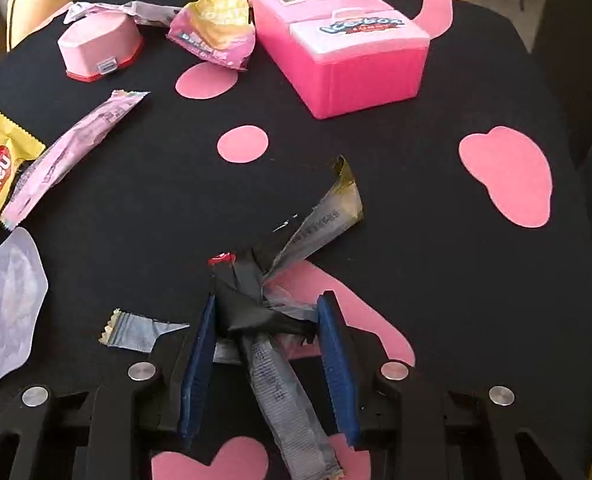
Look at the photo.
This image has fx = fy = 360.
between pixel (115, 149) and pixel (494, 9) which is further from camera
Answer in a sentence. Pixel (494, 9) is the farther one.
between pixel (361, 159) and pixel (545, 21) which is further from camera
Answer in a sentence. Pixel (545, 21) is the farther one.
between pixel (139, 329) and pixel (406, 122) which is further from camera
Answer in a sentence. Pixel (406, 122) is the farther one.
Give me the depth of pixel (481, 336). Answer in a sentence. Its depth is about 13.1 cm.
